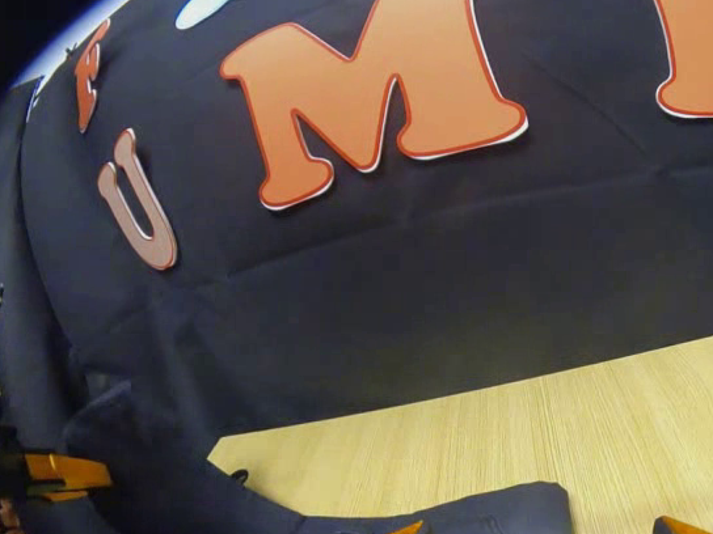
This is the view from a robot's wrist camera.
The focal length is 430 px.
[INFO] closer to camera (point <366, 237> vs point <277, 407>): point <366, 237>
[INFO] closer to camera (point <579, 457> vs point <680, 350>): point <579, 457>
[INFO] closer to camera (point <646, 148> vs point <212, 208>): point <646, 148>
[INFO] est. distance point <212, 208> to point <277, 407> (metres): 0.402
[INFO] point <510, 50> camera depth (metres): 0.384
